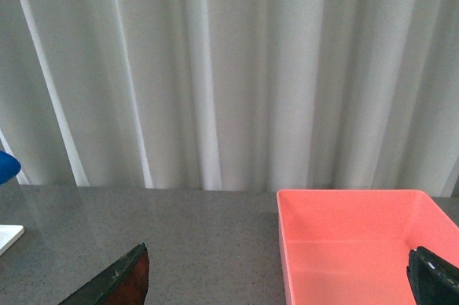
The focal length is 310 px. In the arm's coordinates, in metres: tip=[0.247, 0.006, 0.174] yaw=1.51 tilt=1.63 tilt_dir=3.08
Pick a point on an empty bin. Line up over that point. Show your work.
Empty bin: pixel (374, 267)
Going straight down, the gripper lands: below the image
Offset right in the image ≈ 0.184 m
Offset up in the image ≈ 0.301 m
Image right, in the arm's axes = (cos(yaw), sin(yaw)) = (cos(1.51), sin(1.51)) = (0.061, 0.998)
Image up, in the arm's axes = (-sin(yaw), cos(yaw)) = (-0.998, 0.061)
Move = offset right × image right + offset up × image up = 0.184 × (0.061, 0.998) + 0.301 × (-0.998, 0.061) = (-0.289, 0.202) m
Goal = tip + move = (0.247, 0.006) + (-0.289, 0.202) = (-0.042, 0.208) m
Length of the move = √((-0.289)² + 0.202²) = 0.353 m
Already lined up (within 0.02 m)? 0.353 ≥ 0.02, so no
